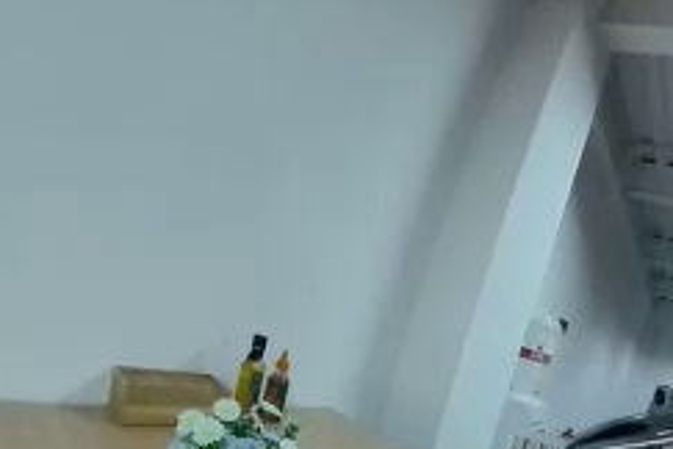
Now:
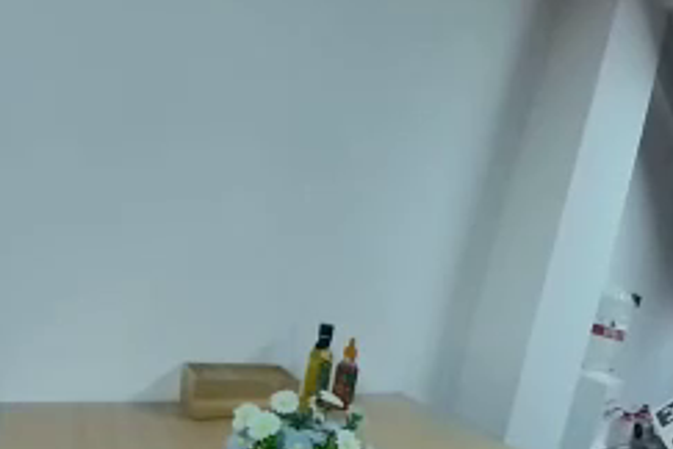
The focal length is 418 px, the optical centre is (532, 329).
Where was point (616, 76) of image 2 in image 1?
[558, 110]
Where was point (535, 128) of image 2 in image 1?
[477, 156]
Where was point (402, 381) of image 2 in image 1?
[332, 396]
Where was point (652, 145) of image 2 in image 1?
[587, 178]
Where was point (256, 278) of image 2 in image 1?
[192, 284]
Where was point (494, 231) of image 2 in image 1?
[430, 252]
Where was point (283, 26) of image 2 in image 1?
[245, 34]
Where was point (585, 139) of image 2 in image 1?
[524, 171]
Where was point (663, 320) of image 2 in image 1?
[588, 345]
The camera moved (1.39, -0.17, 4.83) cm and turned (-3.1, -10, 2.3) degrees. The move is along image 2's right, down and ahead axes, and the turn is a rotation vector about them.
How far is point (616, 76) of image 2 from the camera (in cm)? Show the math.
Match in image 1: (558, 110)
Lens distortion: too large to triangulate
Depth by eye ≈ 144.5 cm
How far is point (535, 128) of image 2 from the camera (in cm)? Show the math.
Match in image 1: (477, 156)
Lens distortion: too large to triangulate
Depth by eye ≈ 146.5 cm
